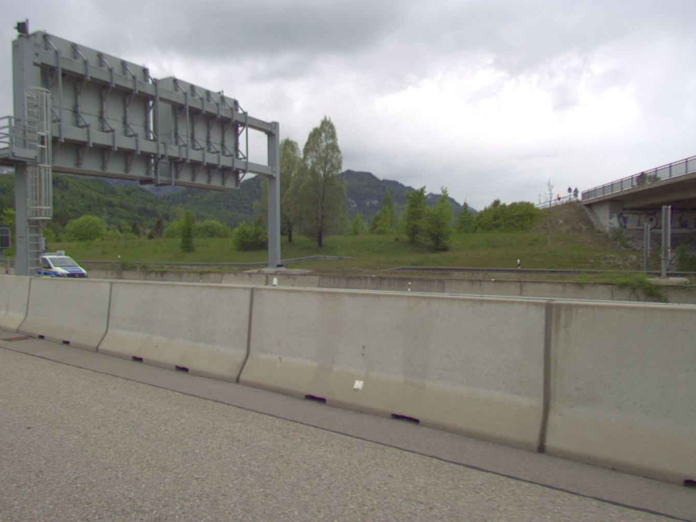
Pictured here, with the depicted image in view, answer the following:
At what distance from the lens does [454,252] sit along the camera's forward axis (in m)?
57.8

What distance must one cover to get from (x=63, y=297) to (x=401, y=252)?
4888cm

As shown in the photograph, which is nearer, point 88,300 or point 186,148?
point 88,300

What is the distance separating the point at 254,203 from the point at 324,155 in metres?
14.2

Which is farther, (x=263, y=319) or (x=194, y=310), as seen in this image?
(x=194, y=310)

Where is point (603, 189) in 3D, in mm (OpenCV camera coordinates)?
(28329, -7750, 59081)

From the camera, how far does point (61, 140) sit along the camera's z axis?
59.8 ft

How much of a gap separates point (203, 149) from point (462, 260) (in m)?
29.3

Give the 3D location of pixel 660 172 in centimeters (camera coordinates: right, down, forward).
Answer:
(2684, -746, 4593)

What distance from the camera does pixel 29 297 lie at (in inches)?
408

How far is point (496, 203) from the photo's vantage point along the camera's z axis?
69139 millimetres

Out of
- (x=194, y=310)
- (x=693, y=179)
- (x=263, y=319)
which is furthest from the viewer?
(x=693, y=179)

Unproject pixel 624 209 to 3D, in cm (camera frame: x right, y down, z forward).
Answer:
(3055, -561, 5903)

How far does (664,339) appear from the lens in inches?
149

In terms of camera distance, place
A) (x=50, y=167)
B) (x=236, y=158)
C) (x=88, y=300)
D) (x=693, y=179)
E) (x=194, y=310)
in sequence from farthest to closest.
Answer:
(x=693, y=179) → (x=236, y=158) → (x=50, y=167) → (x=88, y=300) → (x=194, y=310)

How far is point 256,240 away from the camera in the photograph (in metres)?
62.8

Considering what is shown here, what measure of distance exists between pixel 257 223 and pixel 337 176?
13731 millimetres

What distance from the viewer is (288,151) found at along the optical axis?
6565cm

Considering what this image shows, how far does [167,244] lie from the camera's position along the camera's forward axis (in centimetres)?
7507

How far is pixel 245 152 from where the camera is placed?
2769 centimetres

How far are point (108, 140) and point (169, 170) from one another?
394 cm

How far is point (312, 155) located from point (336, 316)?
53630mm

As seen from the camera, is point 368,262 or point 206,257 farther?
point 206,257
